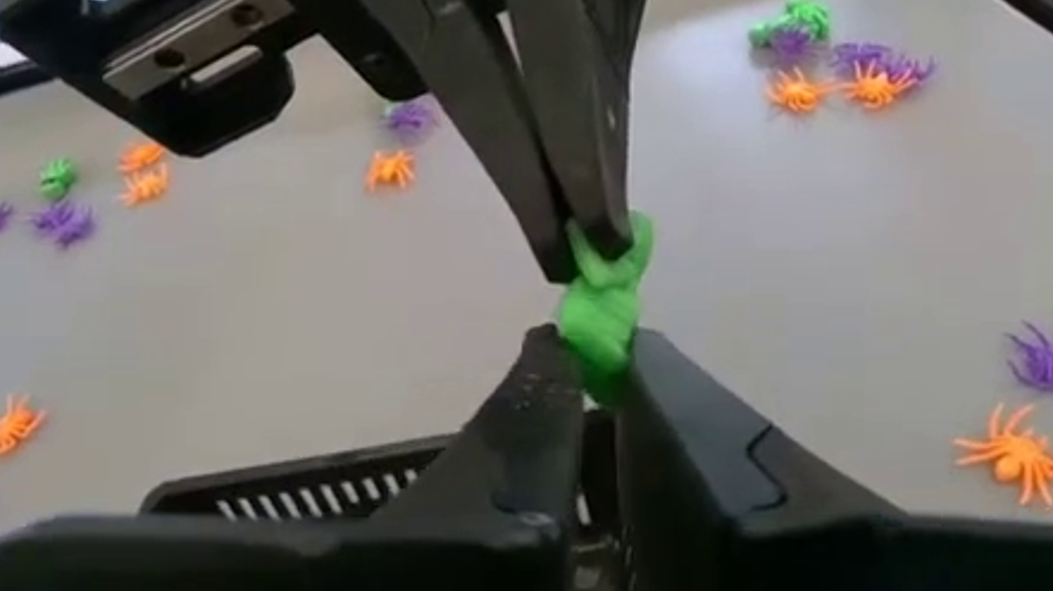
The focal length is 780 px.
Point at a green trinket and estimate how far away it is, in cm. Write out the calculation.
Location: (601, 306)
Endpoints: (562, 299), (639, 310)
Size in pixels = √((639 − 562)² + (310 − 299)²) = 78 px
Real size ≈ 1.1 cm
Depth = focal length × real size ÷ size in pixels = 780 × 1.1 ÷ 78 = 11.0 cm
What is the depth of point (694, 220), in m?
0.360
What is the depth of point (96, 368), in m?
0.378
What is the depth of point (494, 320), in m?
0.343
